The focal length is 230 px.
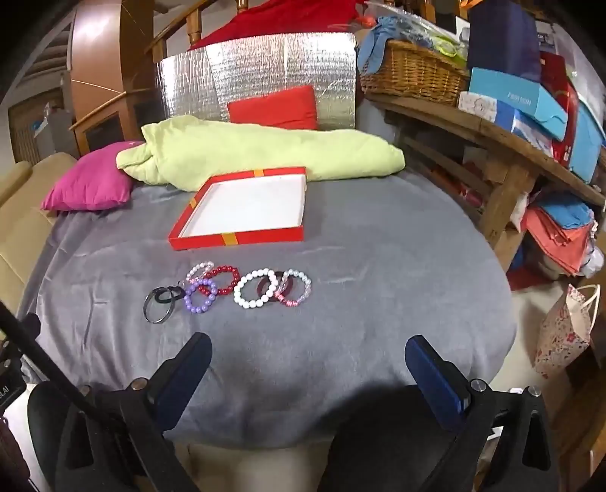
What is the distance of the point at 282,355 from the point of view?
262mm

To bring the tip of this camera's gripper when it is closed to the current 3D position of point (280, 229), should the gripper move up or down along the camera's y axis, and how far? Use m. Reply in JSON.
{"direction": "up", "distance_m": 0.099}

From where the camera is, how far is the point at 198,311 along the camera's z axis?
0.297m

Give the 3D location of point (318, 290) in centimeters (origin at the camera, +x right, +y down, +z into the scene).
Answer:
(1.6, 3.2, 32.1)

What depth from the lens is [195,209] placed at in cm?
49.3

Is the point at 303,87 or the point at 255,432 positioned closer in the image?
the point at 255,432

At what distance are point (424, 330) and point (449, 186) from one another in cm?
89.3

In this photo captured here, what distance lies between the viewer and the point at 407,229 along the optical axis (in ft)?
1.371

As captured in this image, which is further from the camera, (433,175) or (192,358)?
(433,175)

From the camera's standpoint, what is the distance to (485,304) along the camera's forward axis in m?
0.298

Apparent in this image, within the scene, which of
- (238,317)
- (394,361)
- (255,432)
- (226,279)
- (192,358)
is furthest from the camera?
(226,279)

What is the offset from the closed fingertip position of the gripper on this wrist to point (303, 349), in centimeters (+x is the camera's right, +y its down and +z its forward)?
(-0.5, 6.3, 13.8)

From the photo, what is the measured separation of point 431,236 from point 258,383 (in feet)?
1.282

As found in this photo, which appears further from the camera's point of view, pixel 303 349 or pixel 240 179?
pixel 240 179

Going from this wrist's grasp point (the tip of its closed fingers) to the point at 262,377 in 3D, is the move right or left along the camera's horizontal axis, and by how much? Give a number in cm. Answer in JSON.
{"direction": "left", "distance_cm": 5.3}

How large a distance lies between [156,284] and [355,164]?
528 millimetres

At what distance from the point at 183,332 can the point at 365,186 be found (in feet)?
1.691

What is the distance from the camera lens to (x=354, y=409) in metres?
0.237

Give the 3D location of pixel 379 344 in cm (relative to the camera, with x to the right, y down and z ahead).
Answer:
(9.0, 9.6, 27.0)

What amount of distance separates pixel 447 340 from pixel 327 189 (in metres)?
0.425

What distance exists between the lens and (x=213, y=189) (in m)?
0.566

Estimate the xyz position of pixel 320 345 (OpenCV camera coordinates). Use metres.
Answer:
(0.016, 0.095, 0.270)

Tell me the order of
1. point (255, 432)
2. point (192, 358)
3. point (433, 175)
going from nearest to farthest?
point (192, 358) < point (255, 432) < point (433, 175)

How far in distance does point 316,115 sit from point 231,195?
2.231ft

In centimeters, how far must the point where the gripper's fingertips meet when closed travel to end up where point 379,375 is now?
17.5

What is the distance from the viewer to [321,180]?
0.581 m

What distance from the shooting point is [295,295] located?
0.315m
